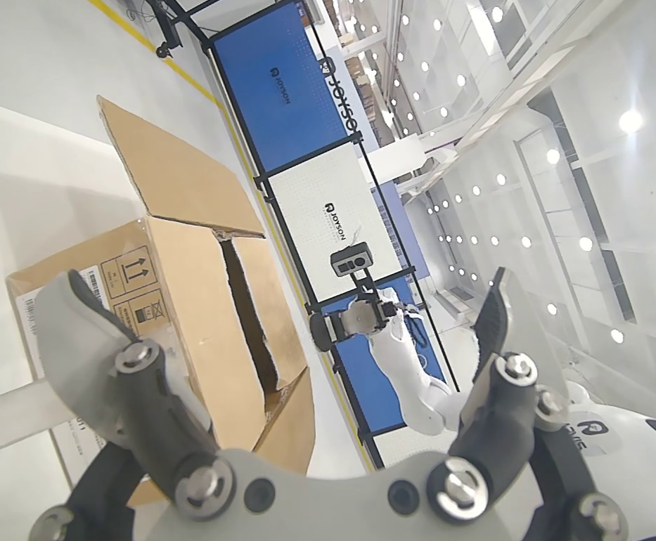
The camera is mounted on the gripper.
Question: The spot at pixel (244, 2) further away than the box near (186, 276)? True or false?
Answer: true

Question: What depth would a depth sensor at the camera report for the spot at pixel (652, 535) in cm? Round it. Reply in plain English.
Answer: 29 cm from the camera.

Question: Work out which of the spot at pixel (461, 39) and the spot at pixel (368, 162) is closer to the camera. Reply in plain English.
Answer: The spot at pixel (368, 162) is in front.

